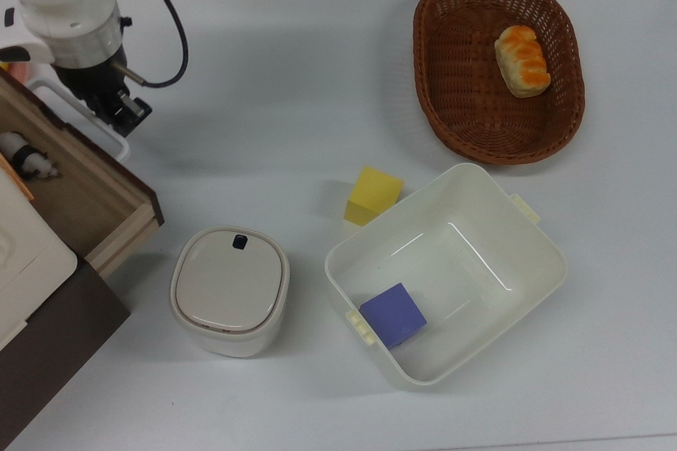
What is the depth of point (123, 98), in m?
0.695
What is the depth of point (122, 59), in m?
0.663
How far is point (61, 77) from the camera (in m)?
0.656
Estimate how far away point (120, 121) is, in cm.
74.7
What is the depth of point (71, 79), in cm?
64.4
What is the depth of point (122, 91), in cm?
69.4
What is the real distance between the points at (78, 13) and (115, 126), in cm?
22.4
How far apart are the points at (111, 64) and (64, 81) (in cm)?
5.7
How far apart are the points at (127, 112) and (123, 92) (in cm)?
2.5
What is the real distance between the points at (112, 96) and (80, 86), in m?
0.040
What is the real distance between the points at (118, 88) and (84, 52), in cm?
8.7
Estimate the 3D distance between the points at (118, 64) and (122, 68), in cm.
1.2
